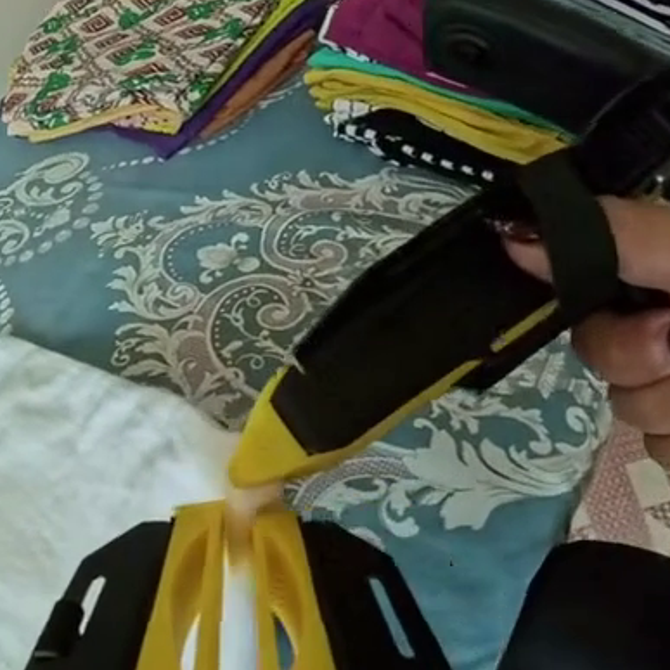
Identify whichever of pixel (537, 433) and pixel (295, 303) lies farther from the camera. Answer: Of pixel (537, 433) and pixel (295, 303), the camera is farther from pixel (295, 303).
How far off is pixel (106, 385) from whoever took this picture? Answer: Looking through the camera, pixel (106, 385) is about 41.3 centimeters away.
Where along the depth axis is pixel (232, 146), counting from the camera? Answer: Along the camera's viewing axis, pixel (232, 146) is 68.1 centimeters out.
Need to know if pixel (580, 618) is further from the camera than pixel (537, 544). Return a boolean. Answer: False
